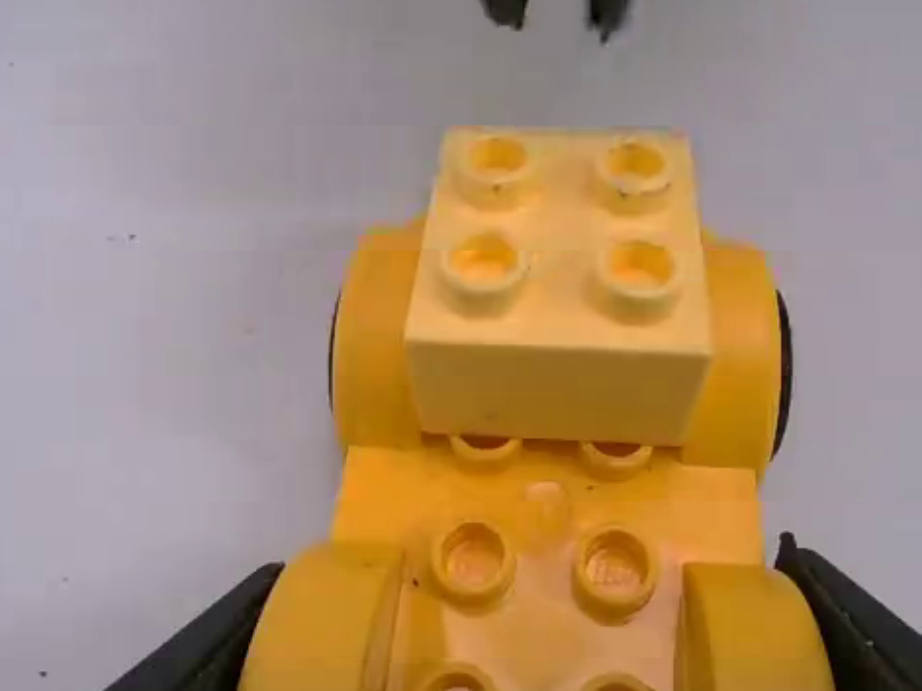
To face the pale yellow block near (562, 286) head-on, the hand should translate 0 cm right and 4 cm up.
